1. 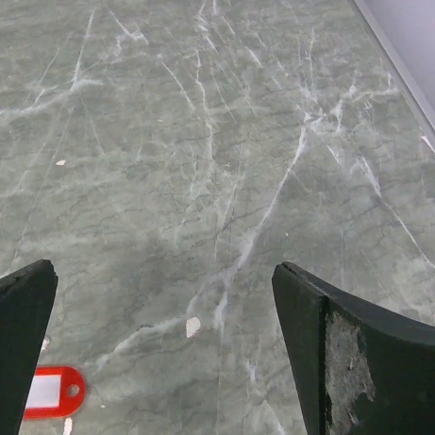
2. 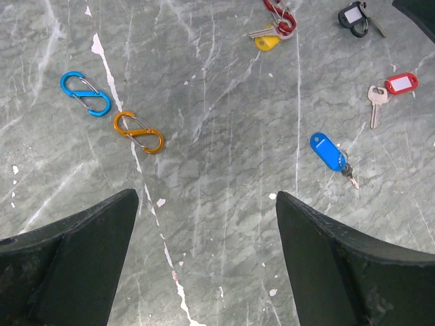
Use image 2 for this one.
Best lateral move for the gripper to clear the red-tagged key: left.
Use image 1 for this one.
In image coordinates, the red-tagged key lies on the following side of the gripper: left.
